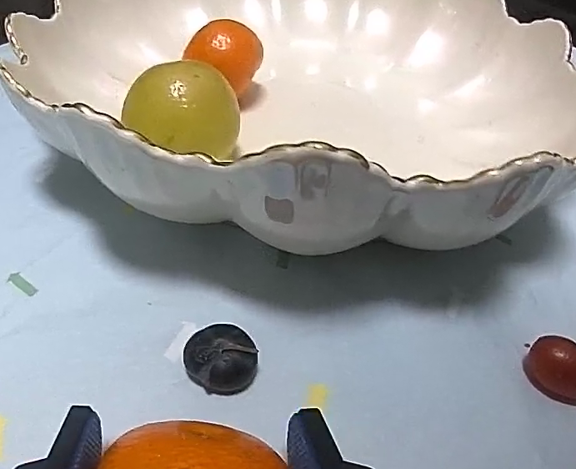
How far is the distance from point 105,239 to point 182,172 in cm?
7.2

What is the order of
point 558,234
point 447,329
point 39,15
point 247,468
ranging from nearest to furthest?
point 247,468 → point 447,329 → point 558,234 → point 39,15

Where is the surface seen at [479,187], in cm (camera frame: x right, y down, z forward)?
(5.1, -1.3, 12.9)

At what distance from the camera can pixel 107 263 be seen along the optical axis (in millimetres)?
180

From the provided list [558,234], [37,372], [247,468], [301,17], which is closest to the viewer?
[247,468]

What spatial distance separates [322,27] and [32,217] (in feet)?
0.731

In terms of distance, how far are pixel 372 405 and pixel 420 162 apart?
0.421 ft

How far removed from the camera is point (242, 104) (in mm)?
260

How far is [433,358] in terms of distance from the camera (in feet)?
0.527

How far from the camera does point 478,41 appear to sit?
286 mm

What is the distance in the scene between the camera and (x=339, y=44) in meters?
0.317

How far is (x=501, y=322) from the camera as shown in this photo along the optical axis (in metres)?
0.174

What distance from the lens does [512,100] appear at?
0.853ft

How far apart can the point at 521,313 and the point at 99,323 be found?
153 mm

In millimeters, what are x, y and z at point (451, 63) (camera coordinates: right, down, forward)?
(104, -107, 296)

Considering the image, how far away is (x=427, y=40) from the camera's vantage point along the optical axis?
0.306 metres

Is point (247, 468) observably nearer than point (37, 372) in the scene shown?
Yes

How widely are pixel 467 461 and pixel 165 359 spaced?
98 mm

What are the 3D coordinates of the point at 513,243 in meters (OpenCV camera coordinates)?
(0.099, 0.002, 0.207)

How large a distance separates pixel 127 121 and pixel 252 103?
91 mm

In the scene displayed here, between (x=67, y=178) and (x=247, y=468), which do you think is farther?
(x=67, y=178)

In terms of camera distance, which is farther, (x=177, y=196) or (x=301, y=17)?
(x=301, y=17)

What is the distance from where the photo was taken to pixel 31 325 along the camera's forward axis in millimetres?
155
